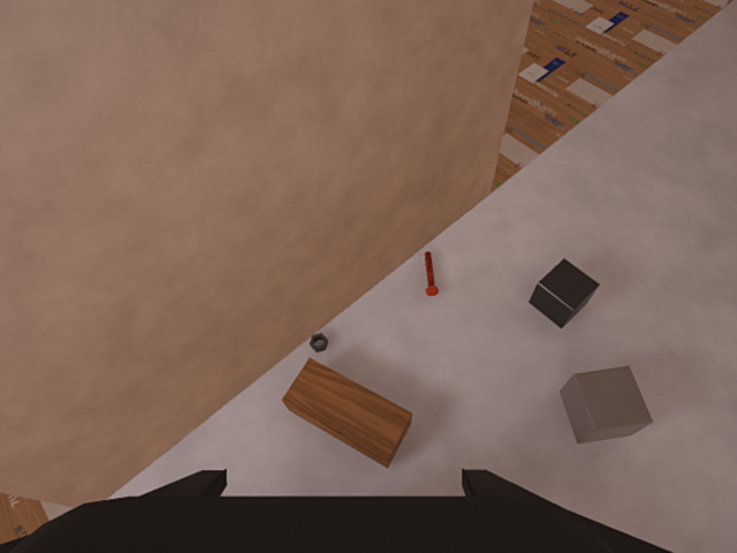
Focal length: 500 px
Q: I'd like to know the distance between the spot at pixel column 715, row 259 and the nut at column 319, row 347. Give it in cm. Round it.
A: 34 cm
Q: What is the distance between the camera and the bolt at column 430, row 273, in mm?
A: 424 mm
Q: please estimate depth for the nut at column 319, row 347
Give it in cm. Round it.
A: 40 cm
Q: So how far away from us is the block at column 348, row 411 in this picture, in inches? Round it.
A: 14 in
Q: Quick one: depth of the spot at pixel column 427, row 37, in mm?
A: 735 mm
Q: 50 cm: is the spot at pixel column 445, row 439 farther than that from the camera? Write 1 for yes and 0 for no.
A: 0
